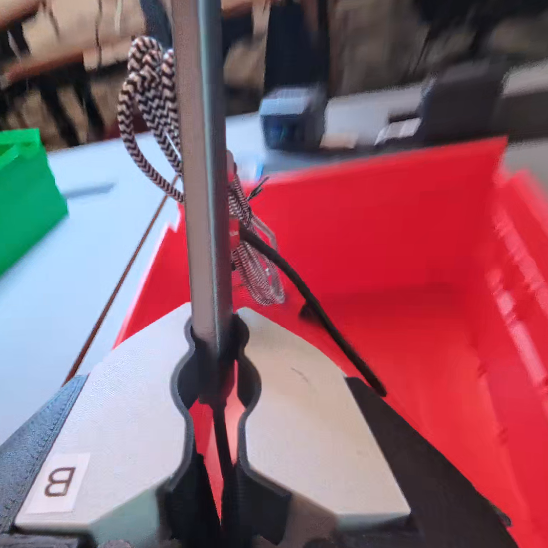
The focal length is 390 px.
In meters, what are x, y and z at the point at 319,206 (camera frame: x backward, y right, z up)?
(-0.298, 0.029, 0.044)

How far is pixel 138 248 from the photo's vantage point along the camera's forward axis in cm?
45.0

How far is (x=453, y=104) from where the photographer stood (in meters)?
0.48

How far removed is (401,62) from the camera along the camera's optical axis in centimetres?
275.5

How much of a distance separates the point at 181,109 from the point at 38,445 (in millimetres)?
81

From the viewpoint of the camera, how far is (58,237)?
19.66 inches

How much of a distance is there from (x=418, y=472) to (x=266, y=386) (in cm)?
3.5

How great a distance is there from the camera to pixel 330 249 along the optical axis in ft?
1.04

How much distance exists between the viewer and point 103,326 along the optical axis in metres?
0.36

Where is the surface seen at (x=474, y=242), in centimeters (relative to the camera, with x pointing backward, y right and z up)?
(-30.2, 13.4, 1.8)

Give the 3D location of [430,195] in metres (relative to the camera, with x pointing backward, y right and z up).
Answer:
(-0.292, 0.100, 0.048)

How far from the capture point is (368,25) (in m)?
3.53

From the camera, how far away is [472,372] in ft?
0.88

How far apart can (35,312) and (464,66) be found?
20.63 inches

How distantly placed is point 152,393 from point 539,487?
203mm

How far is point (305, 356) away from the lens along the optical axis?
10.1 cm
